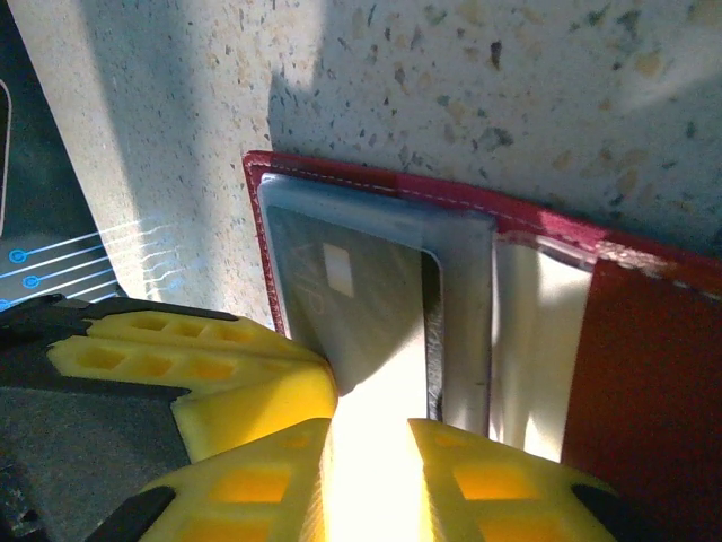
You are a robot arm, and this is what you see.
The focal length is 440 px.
lateral and vertical TCP move to the wallet at 607,326 (cm; count right and up as positive): +3.3, +3.9
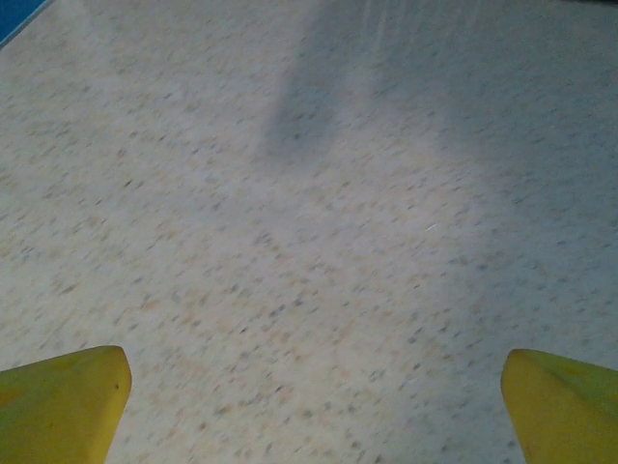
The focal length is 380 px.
lateral and vertical TCP move to the blue credit card (cm; positive means right and up): -23.0, +9.0
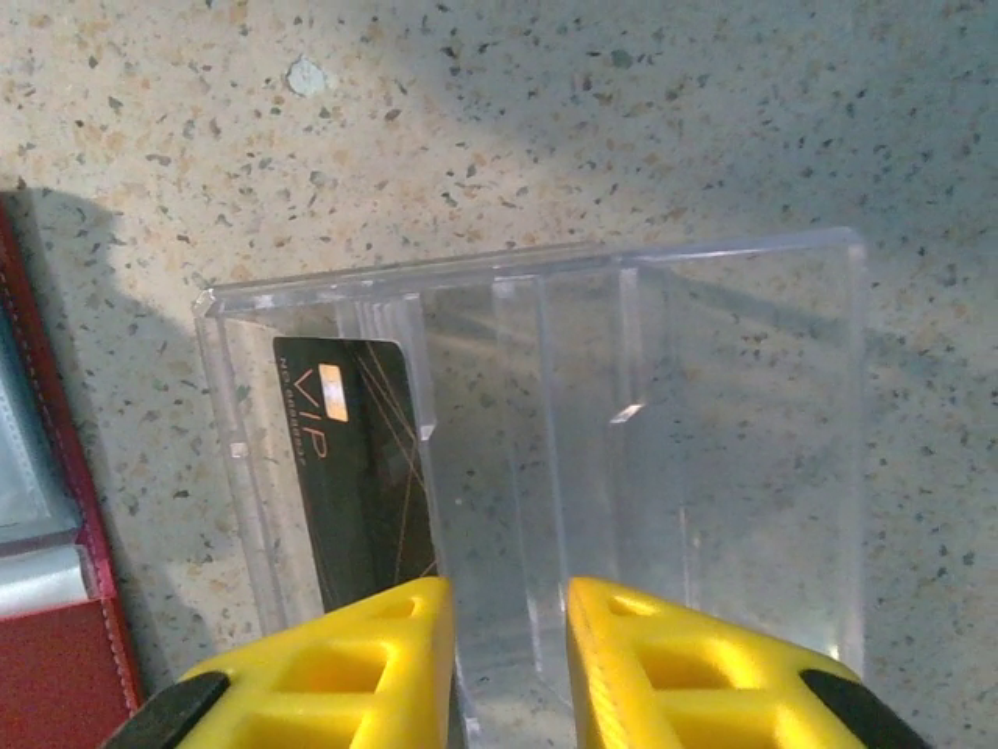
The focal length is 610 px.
lateral and vertical TCP move to the wallet (cm; count right and up as positive): -10.6, -5.3
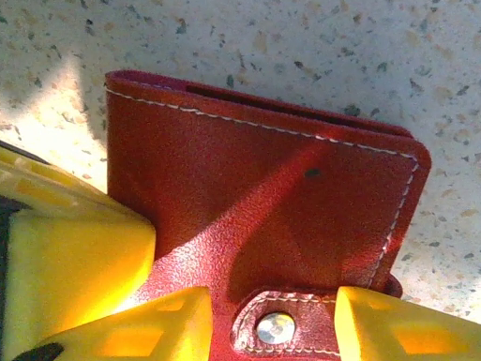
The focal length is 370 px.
lateral and vertical TCP move to the wallet (cm; count right and up as positive): +0.1, +2.8
